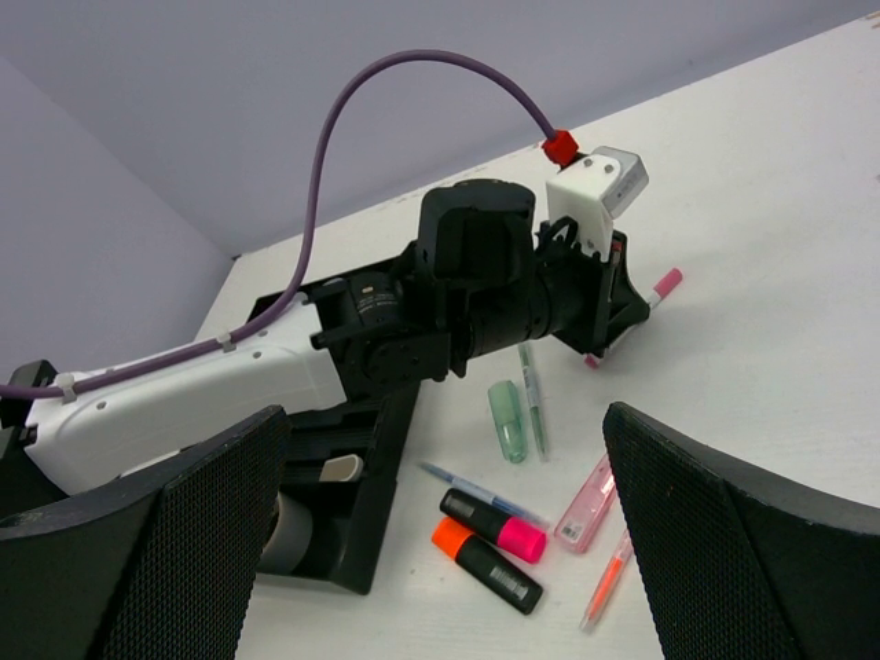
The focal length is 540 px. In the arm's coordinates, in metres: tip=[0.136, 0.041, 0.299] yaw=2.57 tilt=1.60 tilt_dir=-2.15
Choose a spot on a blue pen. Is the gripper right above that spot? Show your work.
Blue pen: pixel (457, 481)
Spot straight below the gripper: (693, 631)
Error right in the image ≈ -0.169 m
Error up in the image ≈ 0.143 m
Image right, in the arm's axes = (cos(yaw), sin(yaw)) = (cos(2.57), sin(2.57)) = (-0.841, 0.541)
Image up, in the arm's axes = (-sin(yaw), cos(yaw)) = (-0.541, -0.841)
Move = error right * image right + error up * image up = -0.169 * (-0.841, 0.541) + 0.143 * (-0.541, -0.841) = (0.065, -0.212) m
Goal = tip + move = (0.136, 0.041) + (0.065, -0.212) = (0.201, -0.171) m
Length of the move = sqrt(0.065^2 + (-0.212)^2) = 0.222 m
Lined up (within 0.02 m)? 0.222 >= 0.02, so no
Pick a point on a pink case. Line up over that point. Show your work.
Pink case: pixel (575, 530)
Spot straight below the gripper: (693, 631)
Error right in the image ≈ -0.062 m
Error up in the image ≈ 0.074 m
Image right, in the arm's axes = (cos(yaw), sin(yaw)) = (cos(2.57), sin(2.57)) = (-0.841, 0.541)
Image up, in the arm's axes = (-sin(yaw), cos(yaw)) = (-0.541, -0.841)
Move = error right * image right + error up * image up = -0.062 * (-0.841, 0.541) + 0.074 * (-0.541, -0.841) = (0.012, -0.096) m
Goal = tip + move = (0.136, 0.041) + (0.012, -0.096) = (0.148, -0.055) m
Length of the move = sqrt(0.012^2 + (-0.096)^2) = 0.097 m
Lined up to begin with (within 0.02 m)? 0.097 >= 0.02, so no
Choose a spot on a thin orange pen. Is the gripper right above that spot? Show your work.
Thin orange pen: pixel (622, 556)
Spot straight below the gripper: (693, 631)
Error right in the image ≈ -0.034 m
Error up in the image ≈ 0.052 m
Image right, in the arm's axes = (cos(yaw), sin(yaw)) = (cos(2.57), sin(2.57)) = (-0.841, 0.541)
Image up, in the arm's axes = (-sin(yaw), cos(yaw)) = (-0.541, -0.841)
Move = error right * image right + error up * image up = -0.034 * (-0.841, 0.541) + 0.052 * (-0.541, -0.841) = (0.000, -0.062) m
Goal = tip + move = (0.136, 0.041) + (0.000, -0.062) = (0.136, -0.021) m
Length of the move = sqrt(0.000^2 + (-0.062)^2) = 0.062 m
Lined up (within 0.02 m)? 0.062 >= 0.02, so no
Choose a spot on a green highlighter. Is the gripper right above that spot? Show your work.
Green highlighter: pixel (502, 392)
Spot straight below the gripper: (693, 631)
Error right in the image ≈ -0.115 m
Error up in the image ≈ 0.219 m
Image right, in the arm's axes = (cos(yaw), sin(yaw)) = (cos(2.57), sin(2.57)) = (-0.841, 0.541)
Image up, in the arm's axes = (-sin(yaw), cos(yaw)) = (-0.541, -0.841)
Move = error right * image right + error up * image up = -0.115 * (-0.841, 0.541) + 0.219 * (-0.541, -0.841) = (-0.022, -0.246) m
Goal = tip + move = (0.136, 0.041) + (-0.022, -0.246) = (0.114, -0.205) m
Length of the move = sqrt((-0.022)^2 + (-0.246)^2) = 0.247 m
Lined up (within 0.02 m)? 0.247 >= 0.02, so no
